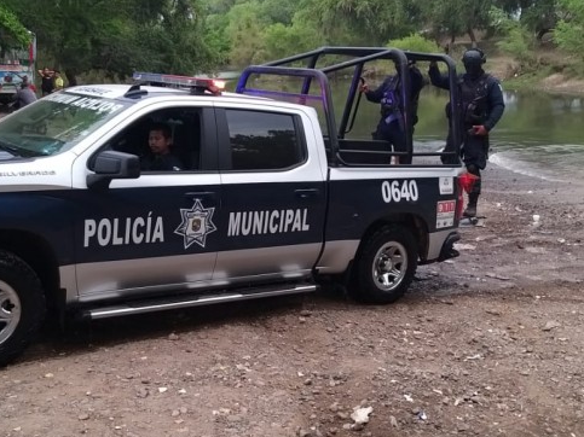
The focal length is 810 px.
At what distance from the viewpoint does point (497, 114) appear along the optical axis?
9.44m

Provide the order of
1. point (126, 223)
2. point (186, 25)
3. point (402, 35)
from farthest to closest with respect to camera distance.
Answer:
point (402, 35) > point (186, 25) > point (126, 223)

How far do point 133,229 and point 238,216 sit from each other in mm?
889

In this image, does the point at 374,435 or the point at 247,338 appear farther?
the point at 247,338

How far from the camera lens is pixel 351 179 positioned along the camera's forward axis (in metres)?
6.69

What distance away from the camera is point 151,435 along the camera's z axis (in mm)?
4184

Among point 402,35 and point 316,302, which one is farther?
point 402,35

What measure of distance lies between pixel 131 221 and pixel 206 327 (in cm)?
115

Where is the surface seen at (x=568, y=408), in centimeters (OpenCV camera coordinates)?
(166, 114, 496)

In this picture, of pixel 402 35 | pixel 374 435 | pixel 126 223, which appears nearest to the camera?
pixel 374 435

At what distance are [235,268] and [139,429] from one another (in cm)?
200

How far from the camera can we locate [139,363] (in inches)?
203

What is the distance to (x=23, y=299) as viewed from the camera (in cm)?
496

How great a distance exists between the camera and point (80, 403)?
4.47m

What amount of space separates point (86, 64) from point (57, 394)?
40.8 metres

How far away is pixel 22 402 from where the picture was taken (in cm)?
444

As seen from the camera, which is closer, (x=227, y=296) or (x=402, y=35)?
(x=227, y=296)

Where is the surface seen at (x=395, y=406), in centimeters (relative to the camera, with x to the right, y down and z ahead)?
(60, 110, 478)

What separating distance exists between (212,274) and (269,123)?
1.27 m

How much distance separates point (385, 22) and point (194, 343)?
220 feet

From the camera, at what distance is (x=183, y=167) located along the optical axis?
576 centimetres

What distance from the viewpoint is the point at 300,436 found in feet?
14.4

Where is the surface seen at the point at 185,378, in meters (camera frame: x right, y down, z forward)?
(-0.65, 0.98, 4.96)
